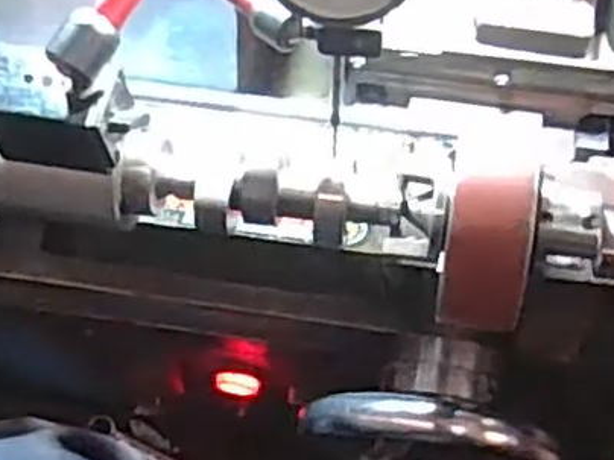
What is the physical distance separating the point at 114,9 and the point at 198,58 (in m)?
0.23

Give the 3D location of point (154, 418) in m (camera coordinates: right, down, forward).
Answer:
(-0.142, 0.176, 0.943)

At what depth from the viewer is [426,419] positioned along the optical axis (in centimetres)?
46.6

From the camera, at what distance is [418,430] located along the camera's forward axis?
46.7 cm

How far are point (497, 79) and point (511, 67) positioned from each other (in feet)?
0.03

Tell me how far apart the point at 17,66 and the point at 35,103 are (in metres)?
0.02

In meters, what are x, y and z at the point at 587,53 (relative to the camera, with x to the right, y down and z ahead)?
(0.149, -0.093, 0.505)

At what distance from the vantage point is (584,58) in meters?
0.51

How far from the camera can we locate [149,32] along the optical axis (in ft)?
1.83

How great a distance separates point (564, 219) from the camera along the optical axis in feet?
1.18

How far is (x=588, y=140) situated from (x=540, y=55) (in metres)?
0.07

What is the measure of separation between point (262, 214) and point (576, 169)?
141mm

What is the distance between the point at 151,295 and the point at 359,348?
142mm

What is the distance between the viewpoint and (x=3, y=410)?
1051 mm

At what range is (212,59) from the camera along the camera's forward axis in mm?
564

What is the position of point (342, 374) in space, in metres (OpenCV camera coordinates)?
(0.024, 0.096, 0.659)

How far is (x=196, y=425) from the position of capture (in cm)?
92.8

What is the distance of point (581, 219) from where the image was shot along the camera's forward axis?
1.171 ft
